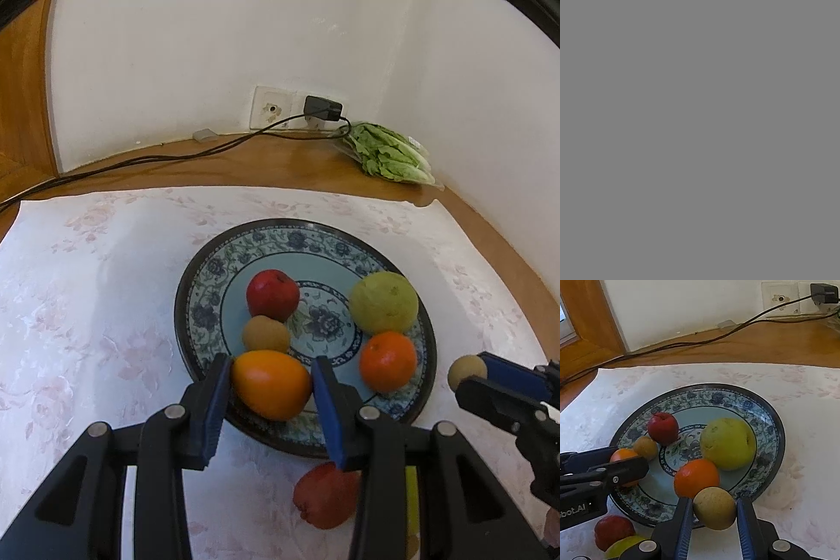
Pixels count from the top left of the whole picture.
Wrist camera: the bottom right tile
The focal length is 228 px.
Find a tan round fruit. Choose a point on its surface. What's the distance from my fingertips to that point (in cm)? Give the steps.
Where the fingertips would meet: at (716, 507), depth ~ 12.9 cm
Tan round fruit: at (714, 508), depth ~ 11.0 cm
Ahead = object depth - fingertip depth = 11.0 - 12.9 = -1.9 cm
Right of the fingertips ~ -0.1 cm
Down from the fingertips ~ -0.5 cm
Straight-line distance = sqrt(ahead**2 + right**2 + down**2) = sqrt((-1.9)**2 + (-0.1)**2 + (-0.5)**2) = 2.0 cm
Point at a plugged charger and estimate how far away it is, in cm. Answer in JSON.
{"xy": [824, 293], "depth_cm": 35.2}
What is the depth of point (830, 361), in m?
0.309
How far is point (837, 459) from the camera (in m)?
0.186
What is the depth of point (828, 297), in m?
0.363
